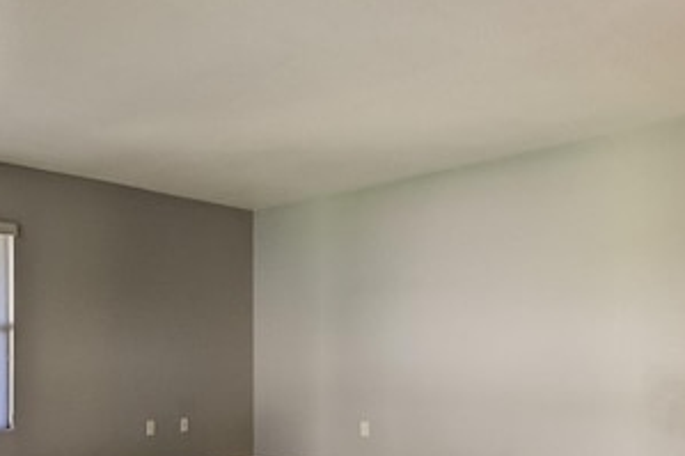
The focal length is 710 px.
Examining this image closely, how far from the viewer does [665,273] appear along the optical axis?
467cm

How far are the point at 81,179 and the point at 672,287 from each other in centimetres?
400

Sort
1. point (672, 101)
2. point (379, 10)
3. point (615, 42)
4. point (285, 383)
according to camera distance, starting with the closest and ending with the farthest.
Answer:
point (379, 10) → point (615, 42) → point (672, 101) → point (285, 383)

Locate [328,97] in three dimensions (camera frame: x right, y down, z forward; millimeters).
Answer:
(-100, -672, 3902)

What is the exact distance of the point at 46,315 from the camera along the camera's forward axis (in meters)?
4.87

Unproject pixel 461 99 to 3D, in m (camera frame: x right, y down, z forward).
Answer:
(0.59, -0.66, 4.10)

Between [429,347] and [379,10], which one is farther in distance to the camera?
[429,347]

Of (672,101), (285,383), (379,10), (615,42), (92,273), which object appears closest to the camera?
(379,10)

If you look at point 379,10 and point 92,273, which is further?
point 92,273

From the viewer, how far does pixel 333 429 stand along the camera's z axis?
19.4 feet

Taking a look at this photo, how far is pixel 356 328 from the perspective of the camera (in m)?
5.89

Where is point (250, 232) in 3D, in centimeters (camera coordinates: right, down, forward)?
(-88, 5, 671)

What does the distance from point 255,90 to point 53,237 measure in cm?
224

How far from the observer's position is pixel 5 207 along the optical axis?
15.5 ft

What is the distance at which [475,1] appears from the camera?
9.82 feet

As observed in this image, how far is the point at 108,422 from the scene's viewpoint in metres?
5.19

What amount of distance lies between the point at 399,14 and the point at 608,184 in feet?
7.95

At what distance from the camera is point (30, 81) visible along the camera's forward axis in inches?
133

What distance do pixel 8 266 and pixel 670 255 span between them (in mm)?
4210

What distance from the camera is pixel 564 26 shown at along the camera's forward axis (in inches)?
130

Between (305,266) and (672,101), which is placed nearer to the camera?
(672,101)

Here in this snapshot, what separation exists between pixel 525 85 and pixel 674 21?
749 mm

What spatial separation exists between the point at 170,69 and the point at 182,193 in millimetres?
2672
